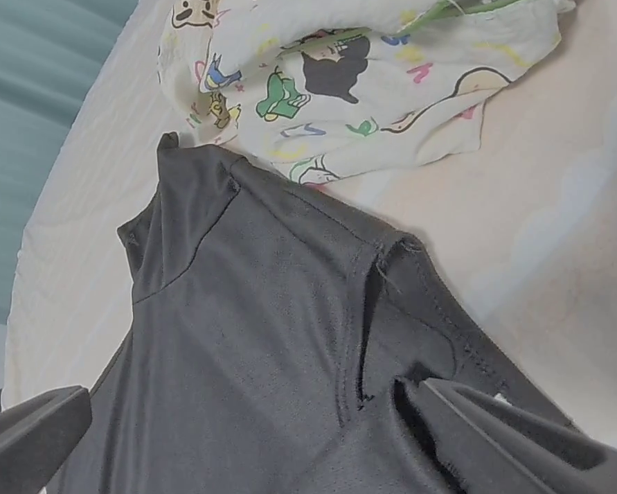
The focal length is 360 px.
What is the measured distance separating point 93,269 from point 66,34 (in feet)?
3.85

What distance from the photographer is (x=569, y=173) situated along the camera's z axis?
0.409ft

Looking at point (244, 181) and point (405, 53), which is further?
point (244, 181)

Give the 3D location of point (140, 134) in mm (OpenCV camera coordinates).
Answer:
(-229, -154, 444)

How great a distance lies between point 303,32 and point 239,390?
0.19 metres

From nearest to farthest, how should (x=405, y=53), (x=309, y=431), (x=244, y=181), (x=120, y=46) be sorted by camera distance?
(x=405, y=53), (x=309, y=431), (x=244, y=181), (x=120, y=46)

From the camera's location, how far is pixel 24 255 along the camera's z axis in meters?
1.04

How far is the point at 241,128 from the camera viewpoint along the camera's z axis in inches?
9.67

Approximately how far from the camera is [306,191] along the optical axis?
19.6 centimetres

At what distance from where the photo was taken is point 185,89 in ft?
0.83

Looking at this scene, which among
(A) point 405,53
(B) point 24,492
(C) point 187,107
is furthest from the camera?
(C) point 187,107

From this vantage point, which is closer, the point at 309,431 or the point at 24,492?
the point at 24,492

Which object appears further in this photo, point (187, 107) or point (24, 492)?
point (187, 107)

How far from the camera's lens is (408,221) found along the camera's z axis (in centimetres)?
16.7

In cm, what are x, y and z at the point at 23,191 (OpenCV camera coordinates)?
(-137.4, -24.8, 138.2)

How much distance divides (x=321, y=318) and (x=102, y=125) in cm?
68.6

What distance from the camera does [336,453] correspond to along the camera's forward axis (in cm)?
15.4

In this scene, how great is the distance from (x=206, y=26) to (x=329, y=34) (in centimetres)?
11.3

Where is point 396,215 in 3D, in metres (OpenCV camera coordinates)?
(0.042, -0.014, 0.172)

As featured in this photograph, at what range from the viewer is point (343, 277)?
0.560ft

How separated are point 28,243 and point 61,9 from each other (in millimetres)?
885

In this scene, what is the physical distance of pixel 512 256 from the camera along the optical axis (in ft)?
0.44

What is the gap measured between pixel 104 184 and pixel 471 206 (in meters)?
0.54
